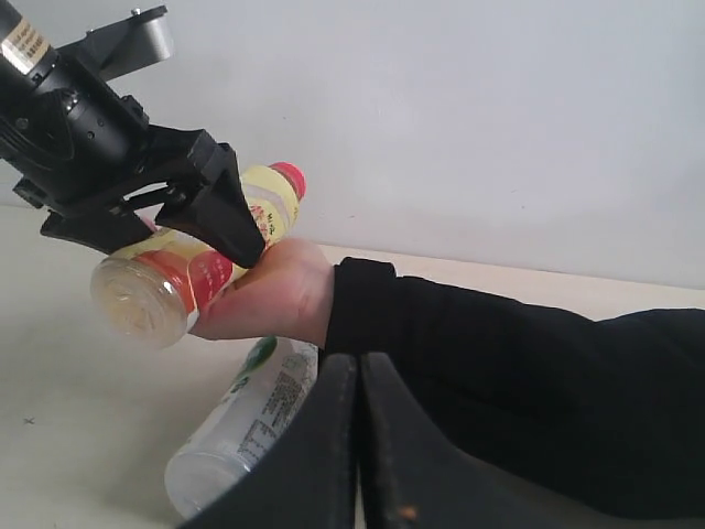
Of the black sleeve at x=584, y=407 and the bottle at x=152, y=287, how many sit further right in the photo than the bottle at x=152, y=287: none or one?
One.
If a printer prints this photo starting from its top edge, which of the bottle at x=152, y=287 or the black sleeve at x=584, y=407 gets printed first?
The bottle.
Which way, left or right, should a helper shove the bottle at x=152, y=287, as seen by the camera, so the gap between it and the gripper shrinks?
Right.
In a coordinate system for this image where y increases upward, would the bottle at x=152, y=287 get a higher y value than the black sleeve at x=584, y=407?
Yes.
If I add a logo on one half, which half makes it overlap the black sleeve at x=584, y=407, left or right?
Right.
